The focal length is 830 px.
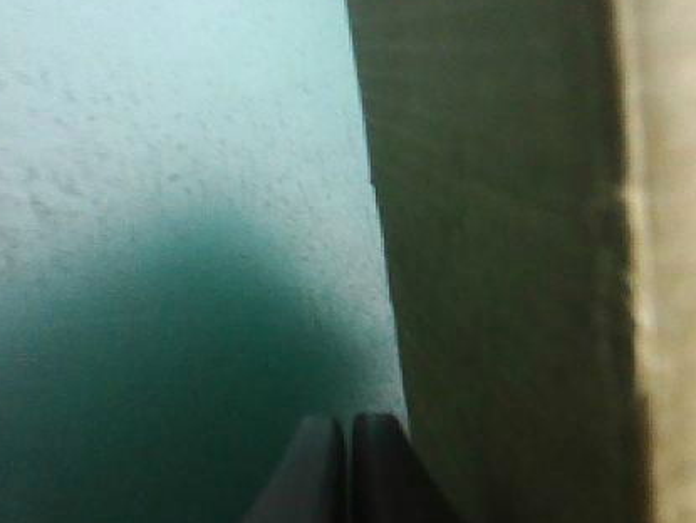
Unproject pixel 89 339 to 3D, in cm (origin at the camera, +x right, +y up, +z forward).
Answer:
(-9.7, -2.9, 31.1)

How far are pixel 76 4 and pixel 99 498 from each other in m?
0.205

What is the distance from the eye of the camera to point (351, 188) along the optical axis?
437 millimetres

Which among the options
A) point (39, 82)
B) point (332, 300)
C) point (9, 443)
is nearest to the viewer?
point (9, 443)

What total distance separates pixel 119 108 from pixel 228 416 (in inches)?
5.46

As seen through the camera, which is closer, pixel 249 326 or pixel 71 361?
pixel 71 361

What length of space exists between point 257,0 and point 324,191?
107 millimetres

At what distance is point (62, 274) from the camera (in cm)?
31.2

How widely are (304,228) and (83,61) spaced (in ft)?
0.414

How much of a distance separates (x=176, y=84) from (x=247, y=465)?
6.81 inches

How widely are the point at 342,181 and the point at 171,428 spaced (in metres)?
0.169

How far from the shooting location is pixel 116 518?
29.5 cm

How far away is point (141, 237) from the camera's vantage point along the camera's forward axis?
0.341 metres

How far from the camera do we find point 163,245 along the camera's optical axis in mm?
346

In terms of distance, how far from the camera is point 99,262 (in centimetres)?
32.4

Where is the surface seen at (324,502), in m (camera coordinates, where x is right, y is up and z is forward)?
(-0.003, -0.027, 0.092)

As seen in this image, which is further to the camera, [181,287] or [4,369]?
[181,287]

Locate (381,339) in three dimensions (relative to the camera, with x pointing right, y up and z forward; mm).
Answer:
(17, -39, 416)

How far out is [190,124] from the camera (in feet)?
1.235

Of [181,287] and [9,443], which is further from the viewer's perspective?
[181,287]

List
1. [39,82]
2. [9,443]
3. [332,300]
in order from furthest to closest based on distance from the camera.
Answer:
[332,300] > [39,82] > [9,443]

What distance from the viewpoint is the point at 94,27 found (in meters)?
0.357

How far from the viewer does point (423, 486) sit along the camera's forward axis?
3.71 inches
